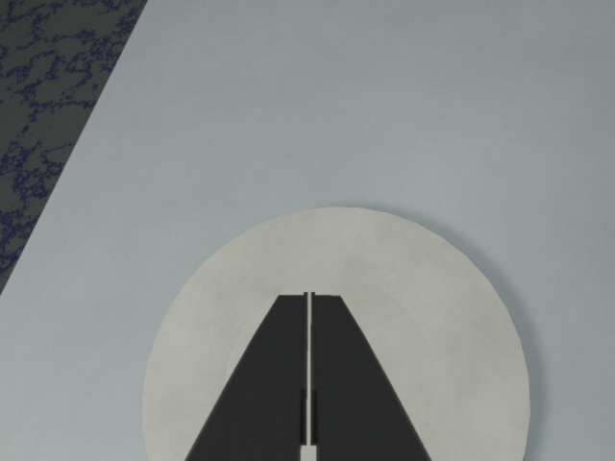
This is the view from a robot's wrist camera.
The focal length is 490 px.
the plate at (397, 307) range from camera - 30.8 cm
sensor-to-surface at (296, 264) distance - 33.1 cm
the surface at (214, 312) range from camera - 32.1 cm
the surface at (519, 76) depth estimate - 38.6 cm
